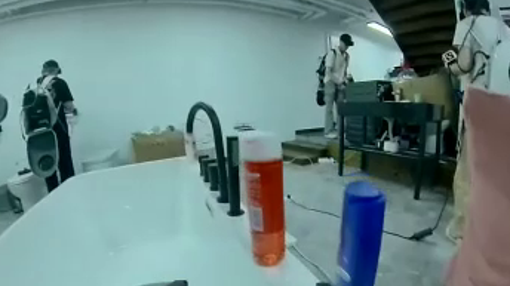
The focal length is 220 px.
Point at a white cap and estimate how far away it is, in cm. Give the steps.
Location: (261, 147)
Edges: (239, 145), (280, 145)
Span in the image = 280 - 239 = 41 px
Physical span ≈ 5.9 cm
Distance from the camera = focal length · physical span / span in the image = 220 · 5.9 / 41 = 31.7 cm
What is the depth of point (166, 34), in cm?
287.9
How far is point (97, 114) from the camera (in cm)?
268.5
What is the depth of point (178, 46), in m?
3.004
